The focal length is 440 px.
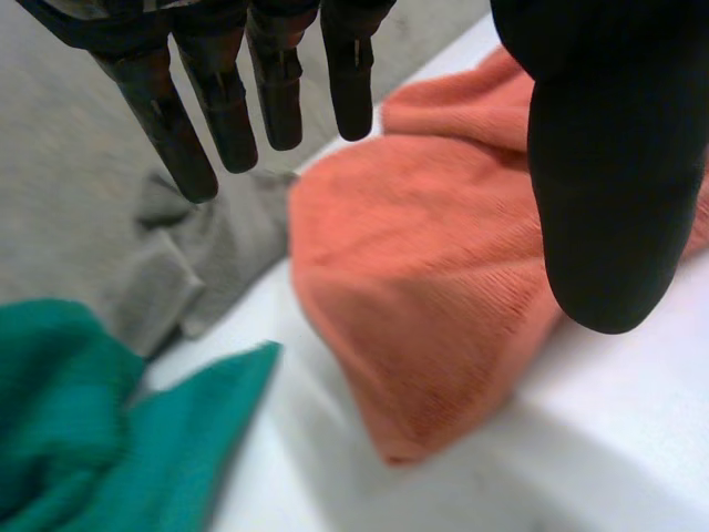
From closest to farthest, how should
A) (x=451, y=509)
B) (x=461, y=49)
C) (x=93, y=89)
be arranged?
(x=451, y=509), (x=93, y=89), (x=461, y=49)

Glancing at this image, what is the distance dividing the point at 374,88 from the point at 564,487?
2.225 feet

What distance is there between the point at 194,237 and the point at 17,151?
0.30m

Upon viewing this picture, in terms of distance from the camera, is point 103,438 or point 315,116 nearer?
point 103,438

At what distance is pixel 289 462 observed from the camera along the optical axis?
8.89 inches

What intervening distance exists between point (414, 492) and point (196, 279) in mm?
261

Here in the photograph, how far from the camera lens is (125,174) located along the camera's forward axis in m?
0.58

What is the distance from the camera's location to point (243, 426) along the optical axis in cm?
25.7

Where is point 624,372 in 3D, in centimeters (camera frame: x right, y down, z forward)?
(11.2, 4.3, 18.0)

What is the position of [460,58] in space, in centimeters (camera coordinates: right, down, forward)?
(15.3, -31.0, 63.3)

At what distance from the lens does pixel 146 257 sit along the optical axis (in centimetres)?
40.4

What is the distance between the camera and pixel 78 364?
29.6cm

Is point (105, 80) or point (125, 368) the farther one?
point (105, 80)

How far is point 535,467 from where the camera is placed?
0.17 m

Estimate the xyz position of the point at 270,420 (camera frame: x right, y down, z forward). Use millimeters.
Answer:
(-49, 88, 252)

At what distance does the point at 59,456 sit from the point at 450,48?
763mm

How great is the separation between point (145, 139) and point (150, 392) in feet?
1.23

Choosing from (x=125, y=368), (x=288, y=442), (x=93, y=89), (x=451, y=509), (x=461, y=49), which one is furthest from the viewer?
(x=461, y=49)

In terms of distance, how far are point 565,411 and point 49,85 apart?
25.18 inches

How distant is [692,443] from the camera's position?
15.2 cm

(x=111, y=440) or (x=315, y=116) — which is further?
(x=315, y=116)

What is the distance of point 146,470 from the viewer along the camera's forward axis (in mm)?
266

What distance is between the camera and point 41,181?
0.54 metres
